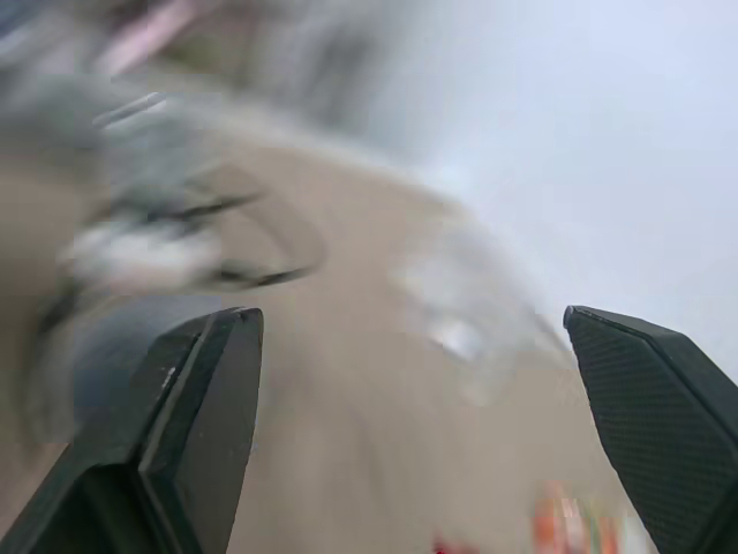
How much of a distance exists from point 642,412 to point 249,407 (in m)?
0.07

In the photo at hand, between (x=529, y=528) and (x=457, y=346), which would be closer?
(x=529, y=528)

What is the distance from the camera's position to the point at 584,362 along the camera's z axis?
0.10 meters

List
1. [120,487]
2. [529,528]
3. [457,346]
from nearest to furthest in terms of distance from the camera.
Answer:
[120,487], [529,528], [457,346]

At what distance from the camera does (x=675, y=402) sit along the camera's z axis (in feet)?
0.22

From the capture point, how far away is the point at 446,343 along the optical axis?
0.51m

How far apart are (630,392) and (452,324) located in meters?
0.46

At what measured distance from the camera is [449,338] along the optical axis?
516 millimetres

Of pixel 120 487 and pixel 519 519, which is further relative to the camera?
pixel 519 519

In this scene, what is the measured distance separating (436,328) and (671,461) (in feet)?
1.48

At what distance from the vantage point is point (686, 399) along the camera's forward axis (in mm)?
66

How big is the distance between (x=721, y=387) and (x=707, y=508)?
0.02 metres

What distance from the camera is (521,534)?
35.2 centimetres

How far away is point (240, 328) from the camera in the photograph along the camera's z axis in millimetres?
85

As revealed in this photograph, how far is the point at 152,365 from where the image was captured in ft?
0.23

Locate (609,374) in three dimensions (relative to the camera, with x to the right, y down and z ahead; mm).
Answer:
(46, 19, 87)

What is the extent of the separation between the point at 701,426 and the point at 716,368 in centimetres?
1.2

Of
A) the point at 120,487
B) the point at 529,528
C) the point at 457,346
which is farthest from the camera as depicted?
the point at 457,346

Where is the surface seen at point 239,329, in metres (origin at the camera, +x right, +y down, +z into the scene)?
(-0.024, 0.010, 0.084)

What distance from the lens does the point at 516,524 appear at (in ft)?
1.17

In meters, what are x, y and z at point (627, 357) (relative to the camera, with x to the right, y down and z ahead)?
(0.046, 0.014, 0.081)
